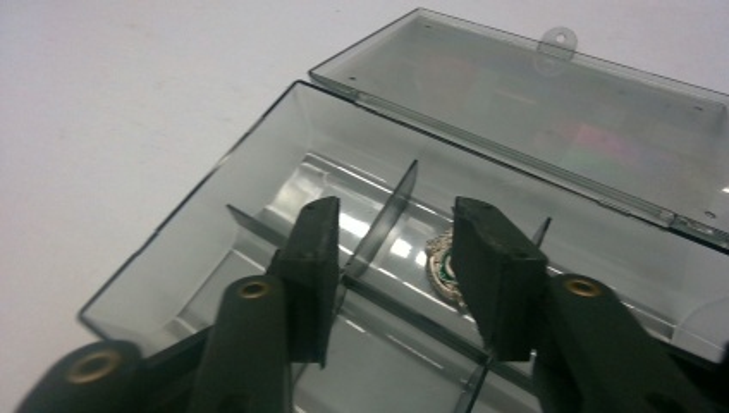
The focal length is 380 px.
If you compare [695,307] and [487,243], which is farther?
[695,307]

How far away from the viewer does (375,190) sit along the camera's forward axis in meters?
0.190

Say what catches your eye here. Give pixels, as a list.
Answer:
- small round badge (442, 267)

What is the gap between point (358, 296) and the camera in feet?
0.532

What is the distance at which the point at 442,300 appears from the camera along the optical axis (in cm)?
15.9

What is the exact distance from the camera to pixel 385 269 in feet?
0.550

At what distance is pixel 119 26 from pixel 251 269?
240 millimetres

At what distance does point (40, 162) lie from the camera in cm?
21.7

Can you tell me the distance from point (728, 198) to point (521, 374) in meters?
0.108

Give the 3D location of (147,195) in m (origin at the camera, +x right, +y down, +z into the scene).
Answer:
(-0.117, -0.006, 0.200)

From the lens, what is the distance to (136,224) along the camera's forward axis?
19.1 centimetres

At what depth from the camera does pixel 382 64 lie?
22.2 centimetres

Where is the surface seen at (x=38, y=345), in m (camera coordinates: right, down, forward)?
(-0.143, 0.061, 0.163)

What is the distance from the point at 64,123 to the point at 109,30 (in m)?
0.095

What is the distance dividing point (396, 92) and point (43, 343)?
20.8 centimetres

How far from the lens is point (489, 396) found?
139 millimetres

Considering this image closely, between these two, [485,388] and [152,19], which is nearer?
[485,388]

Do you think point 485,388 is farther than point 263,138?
No
